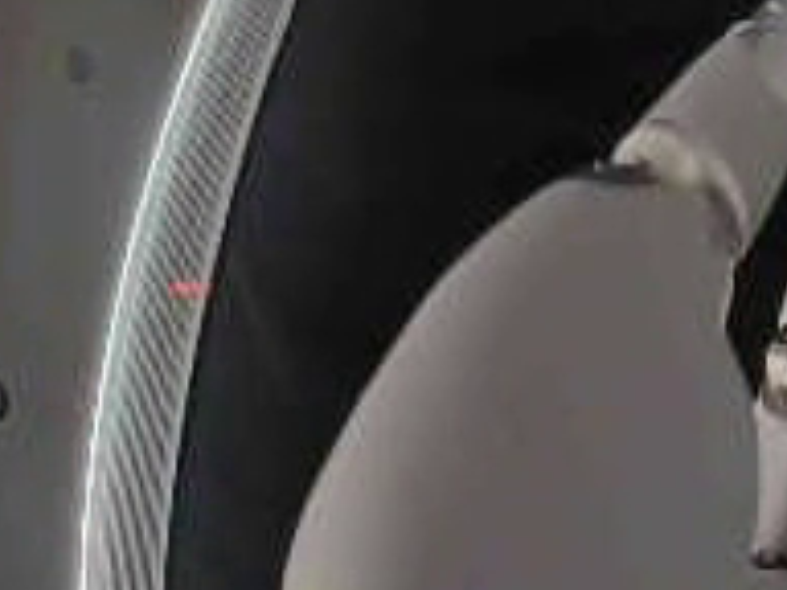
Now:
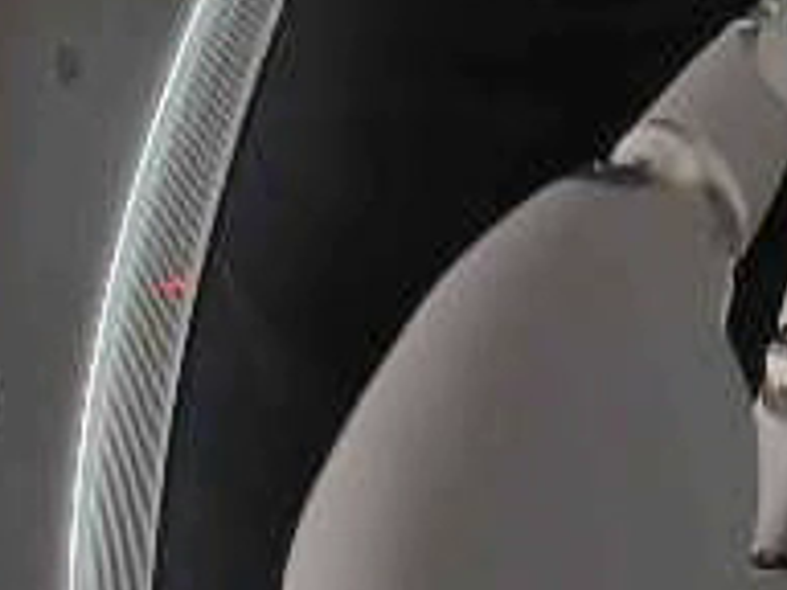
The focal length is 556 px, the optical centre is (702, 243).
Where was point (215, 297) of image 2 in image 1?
[226, 299]
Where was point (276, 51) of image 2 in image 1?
[285, 53]
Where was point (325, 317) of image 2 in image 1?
[334, 318]
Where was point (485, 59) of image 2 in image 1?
[494, 61]
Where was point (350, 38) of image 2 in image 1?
[359, 41]
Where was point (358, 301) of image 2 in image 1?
[367, 302]
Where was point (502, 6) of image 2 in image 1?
[510, 8]
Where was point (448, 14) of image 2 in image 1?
[457, 16]
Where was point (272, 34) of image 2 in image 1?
[281, 37]
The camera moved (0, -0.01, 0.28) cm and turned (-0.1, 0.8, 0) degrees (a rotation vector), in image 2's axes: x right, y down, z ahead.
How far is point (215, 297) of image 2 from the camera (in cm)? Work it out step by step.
Match in image 1: (226, 299)
Lens distortion: too large to triangulate
Estimated depth ≈ 110.3 cm
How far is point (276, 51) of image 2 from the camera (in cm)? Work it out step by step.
Match in image 1: (285, 53)
Lens distortion: too large to triangulate
Estimated depth ≈ 125.9 cm
